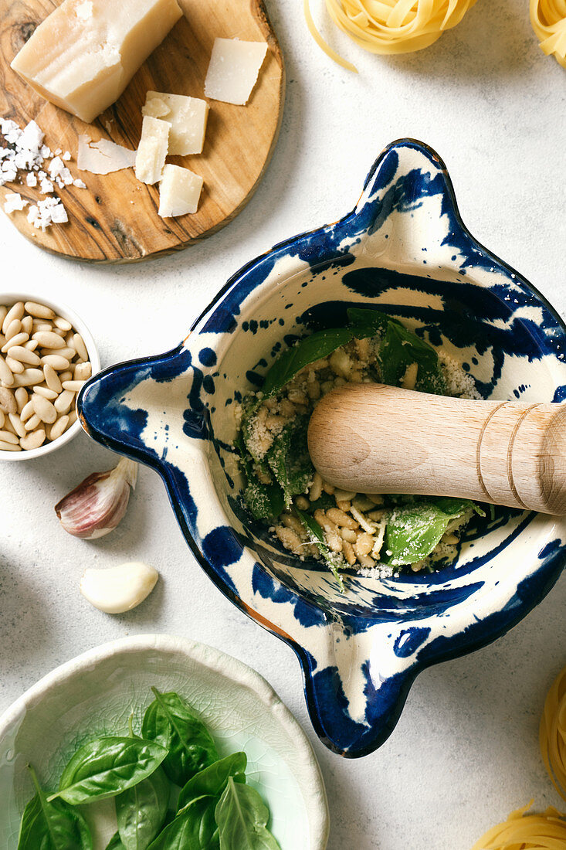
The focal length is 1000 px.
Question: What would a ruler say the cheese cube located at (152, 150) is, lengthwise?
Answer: 0.025 metres

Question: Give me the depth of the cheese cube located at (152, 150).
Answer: 0.387 metres

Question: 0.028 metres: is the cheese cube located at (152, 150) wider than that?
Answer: No

